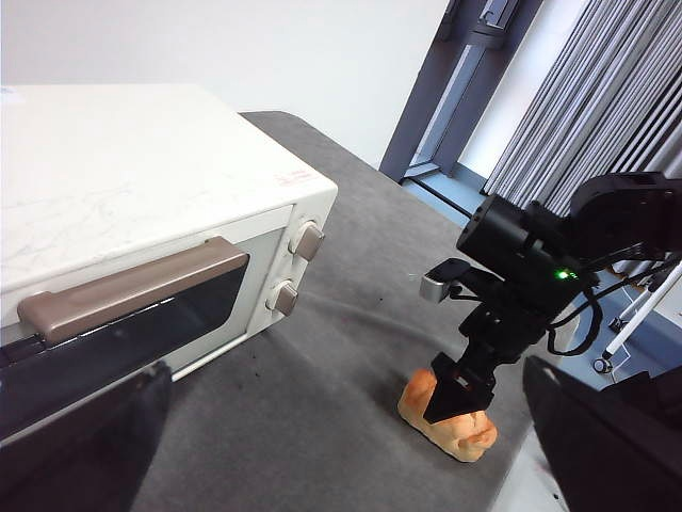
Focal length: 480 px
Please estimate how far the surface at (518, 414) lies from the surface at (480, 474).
13.0 cm
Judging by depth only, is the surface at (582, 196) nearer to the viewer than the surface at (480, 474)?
yep
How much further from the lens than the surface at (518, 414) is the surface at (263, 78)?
40.5 cm
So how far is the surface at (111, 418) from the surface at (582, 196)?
38.4 cm
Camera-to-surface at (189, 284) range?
30.2 cm
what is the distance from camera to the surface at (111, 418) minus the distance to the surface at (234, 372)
-40.3 cm
